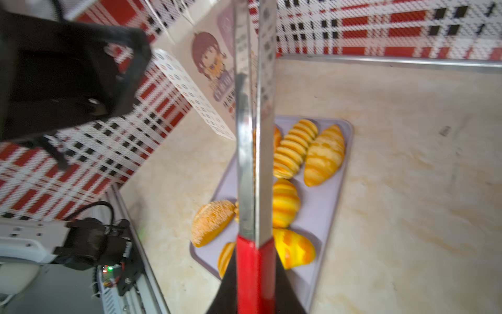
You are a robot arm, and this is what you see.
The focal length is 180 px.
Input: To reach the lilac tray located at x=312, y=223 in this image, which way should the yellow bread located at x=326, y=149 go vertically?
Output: down
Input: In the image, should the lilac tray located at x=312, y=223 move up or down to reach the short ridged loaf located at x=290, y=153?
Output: up
